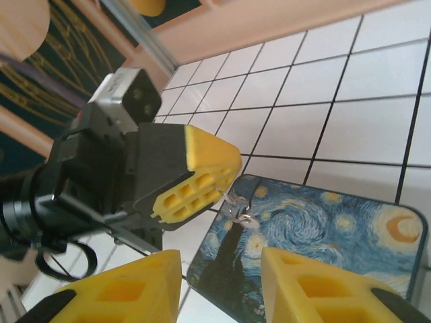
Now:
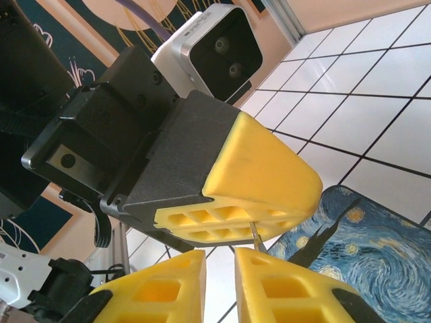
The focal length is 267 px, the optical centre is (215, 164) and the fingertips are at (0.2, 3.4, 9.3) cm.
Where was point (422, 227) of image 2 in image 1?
[304, 185]
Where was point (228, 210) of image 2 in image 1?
[199, 180]
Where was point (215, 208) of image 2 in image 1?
[196, 179]
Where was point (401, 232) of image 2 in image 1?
[292, 192]
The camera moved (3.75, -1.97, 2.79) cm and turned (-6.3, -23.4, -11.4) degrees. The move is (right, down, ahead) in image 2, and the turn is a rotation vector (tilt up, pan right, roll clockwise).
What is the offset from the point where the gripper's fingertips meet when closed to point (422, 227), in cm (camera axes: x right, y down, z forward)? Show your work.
Match in image 1: (304, 185)
Lens distortion: small
With the camera's turn undone = (304, 185) rotated by (6.3, 23.4, 11.4) degrees = (447, 191)
Disparity in y = 191 − 227 = -36 px
Pixels from centre = 191 − 164 = 27 px
Depth = (focal length × move down − pixels from centre × move ahead) ÷ disparity = (267 × (-1.97) − 27 × 2.79) ÷ (-36) = (-525.99 − 75.33) ÷ (-36) = -601.32 ÷ (-36) = 16.7 cm
Right of the camera ≈ 13.1 cm
Down from the camera ≈ 4.0 cm
Offset = (right, down, depth) − fingertips = (13.1, 4.0, 16.7) − (0.2, 3.4, 9.3) = (12.9, 0.6, 7.4) cm
Between the fingers? no
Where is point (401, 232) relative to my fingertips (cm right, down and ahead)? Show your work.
Match in image 1: (292, 192)
Lens distortion: small
With the camera's turn undone = (292, 192) rotated by (6.3, 23.4, 11.4) degrees = (426, 196)
Disparity in y = 196 − 232 = -36 px
Pixels from centre = 196 − 164 = 32 px
Depth = (focal length × move down − pixels from centre × move ahead) ÷ disparity = (267 × (-1.97) − 32 × 2.79) ÷ (-36) = (-525.99 − 89.28) ÷ (-36) = -615.27 ÷ (-36) = 17.1 cm
Right of the camera ≈ 12.1 cm
Down from the camera ≈ 4.4 cm
Offset = (right, down, depth) − fingertips = (12.1, 4.4, 17.1) − (0.2, 3.4, 9.3) = (11.9, 1.0, 7.8) cm
Between the fingers? no
